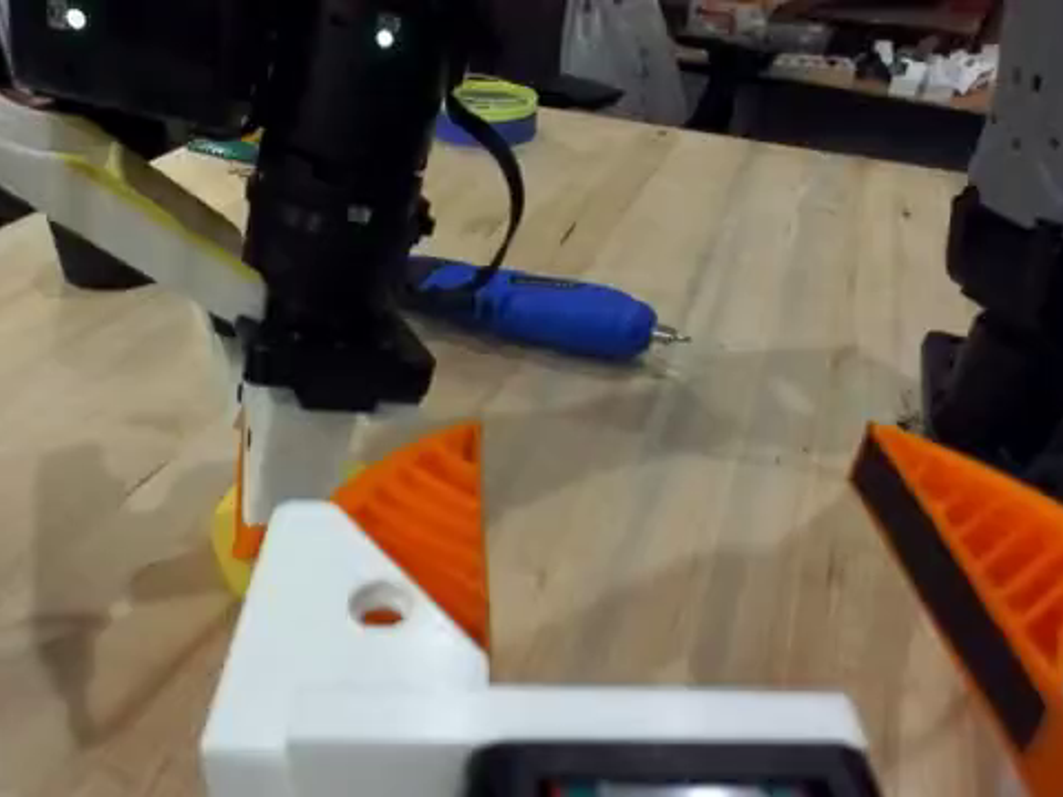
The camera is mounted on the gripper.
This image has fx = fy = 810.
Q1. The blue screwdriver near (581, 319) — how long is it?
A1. 195 mm

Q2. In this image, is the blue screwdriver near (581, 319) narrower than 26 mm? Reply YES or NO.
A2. NO

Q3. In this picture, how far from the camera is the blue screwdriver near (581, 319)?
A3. 509 mm

